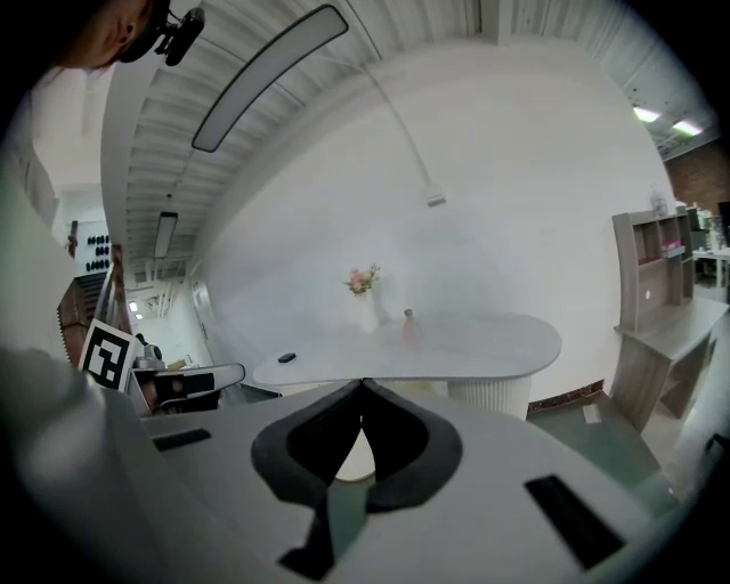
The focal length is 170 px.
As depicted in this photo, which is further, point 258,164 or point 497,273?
point 258,164

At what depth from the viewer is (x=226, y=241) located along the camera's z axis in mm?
1574

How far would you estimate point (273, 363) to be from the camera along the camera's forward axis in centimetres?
70.6

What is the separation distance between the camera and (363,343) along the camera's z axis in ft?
2.25

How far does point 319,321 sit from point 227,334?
171.0cm

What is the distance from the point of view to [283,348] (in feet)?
4.55

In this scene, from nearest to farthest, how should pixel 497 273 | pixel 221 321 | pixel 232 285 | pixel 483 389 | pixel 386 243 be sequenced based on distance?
pixel 483 389
pixel 497 273
pixel 386 243
pixel 232 285
pixel 221 321

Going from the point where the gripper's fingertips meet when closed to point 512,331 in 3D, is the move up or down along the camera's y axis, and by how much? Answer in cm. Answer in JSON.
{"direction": "down", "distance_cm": 6.2}

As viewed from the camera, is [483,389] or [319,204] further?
[319,204]

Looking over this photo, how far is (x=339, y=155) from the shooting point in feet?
2.96

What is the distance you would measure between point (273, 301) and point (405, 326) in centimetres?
115.8

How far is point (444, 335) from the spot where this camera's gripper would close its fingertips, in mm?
535

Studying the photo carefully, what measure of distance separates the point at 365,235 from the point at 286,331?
0.98 m

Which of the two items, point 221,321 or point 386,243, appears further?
point 221,321

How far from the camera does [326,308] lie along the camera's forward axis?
1111mm

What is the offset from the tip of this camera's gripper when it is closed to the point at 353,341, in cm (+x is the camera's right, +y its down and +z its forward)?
(-4.4, 16.7, 64.1)

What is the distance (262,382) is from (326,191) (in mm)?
1069

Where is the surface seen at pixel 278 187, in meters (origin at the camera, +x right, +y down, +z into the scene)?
(-0.666, -0.816, 1.139)

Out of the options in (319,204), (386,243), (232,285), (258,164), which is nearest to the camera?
(386,243)

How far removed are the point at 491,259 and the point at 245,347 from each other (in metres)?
2.34

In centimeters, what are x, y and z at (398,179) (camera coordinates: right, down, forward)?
(17.9, -59.0, 79.7)

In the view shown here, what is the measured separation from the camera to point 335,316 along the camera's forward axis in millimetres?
1091

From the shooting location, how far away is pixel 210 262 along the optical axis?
6.051 ft

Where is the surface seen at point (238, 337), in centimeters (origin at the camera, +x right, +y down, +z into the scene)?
(-148.2, 52.9, 173.9)

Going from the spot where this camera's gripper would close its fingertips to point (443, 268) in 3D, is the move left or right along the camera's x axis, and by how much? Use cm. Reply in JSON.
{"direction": "right", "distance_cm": 38.9}

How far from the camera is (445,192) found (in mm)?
719

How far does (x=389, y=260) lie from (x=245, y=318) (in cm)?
160.6
